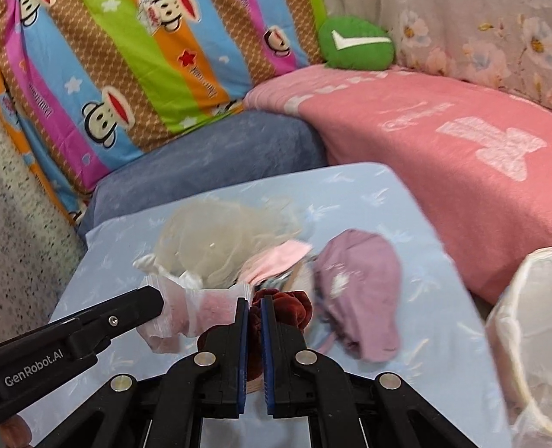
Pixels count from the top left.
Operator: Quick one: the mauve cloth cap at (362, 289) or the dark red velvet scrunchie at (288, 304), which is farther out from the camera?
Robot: The mauve cloth cap
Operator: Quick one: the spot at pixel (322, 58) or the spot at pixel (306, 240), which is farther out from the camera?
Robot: The spot at pixel (322, 58)
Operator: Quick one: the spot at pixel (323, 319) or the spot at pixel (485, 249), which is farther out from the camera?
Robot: The spot at pixel (485, 249)
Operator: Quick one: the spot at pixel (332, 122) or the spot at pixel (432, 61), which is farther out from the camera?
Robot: The spot at pixel (432, 61)
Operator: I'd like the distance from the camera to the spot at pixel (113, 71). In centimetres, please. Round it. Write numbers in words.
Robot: Sixty-eight centimetres
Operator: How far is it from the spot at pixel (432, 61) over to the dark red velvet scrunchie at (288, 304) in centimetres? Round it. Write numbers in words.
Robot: One hundred twenty-two centimetres
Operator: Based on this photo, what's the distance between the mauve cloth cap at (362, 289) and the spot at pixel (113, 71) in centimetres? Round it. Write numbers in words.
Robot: Ninety-six centimetres
